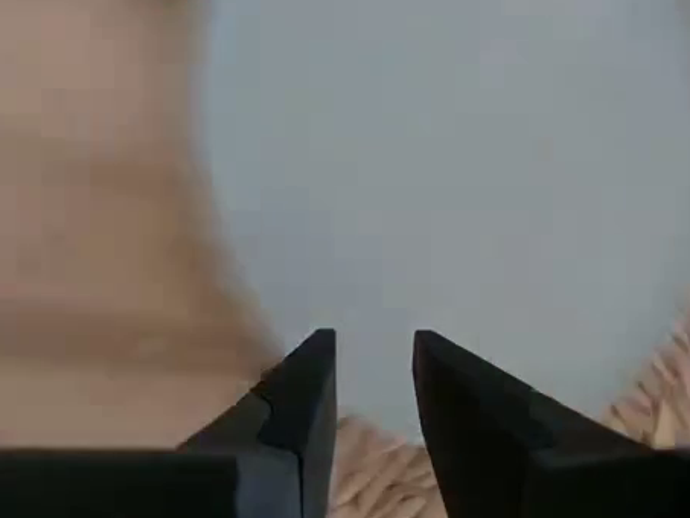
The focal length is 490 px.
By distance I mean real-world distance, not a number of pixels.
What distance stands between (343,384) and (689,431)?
0.789ft

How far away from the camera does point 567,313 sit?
256 millimetres

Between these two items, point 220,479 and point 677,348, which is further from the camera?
point 677,348

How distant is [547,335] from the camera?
253 mm

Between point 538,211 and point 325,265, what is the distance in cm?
11.3

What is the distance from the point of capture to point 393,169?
0.204 metres

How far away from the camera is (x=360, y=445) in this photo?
20.1 cm

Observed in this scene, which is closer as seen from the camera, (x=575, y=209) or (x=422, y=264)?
(x=422, y=264)

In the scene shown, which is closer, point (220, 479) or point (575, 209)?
point (220, 479)

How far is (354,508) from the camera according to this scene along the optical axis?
0.205 meters

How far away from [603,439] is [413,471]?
0.552ft

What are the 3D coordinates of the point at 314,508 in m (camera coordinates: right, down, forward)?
(-0.005, 0.038, 0.074)

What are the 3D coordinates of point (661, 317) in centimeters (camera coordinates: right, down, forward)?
(18.4, 3.4, 28.7)

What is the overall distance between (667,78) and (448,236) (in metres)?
0.160

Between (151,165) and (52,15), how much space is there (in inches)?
2.01

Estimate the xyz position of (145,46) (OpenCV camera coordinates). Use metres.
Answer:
(-0.065, -0.069, 0.159)

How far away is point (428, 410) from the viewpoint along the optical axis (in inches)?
3.72

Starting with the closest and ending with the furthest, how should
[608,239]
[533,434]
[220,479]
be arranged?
1. [220,479]
2. [533,434]
3. [608,239]

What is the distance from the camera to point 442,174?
0.215m

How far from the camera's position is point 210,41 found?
0.167m

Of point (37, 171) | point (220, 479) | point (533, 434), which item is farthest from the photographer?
point (37, 171)

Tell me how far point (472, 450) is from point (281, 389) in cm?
3.1

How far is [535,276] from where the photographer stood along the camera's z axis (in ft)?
0.805
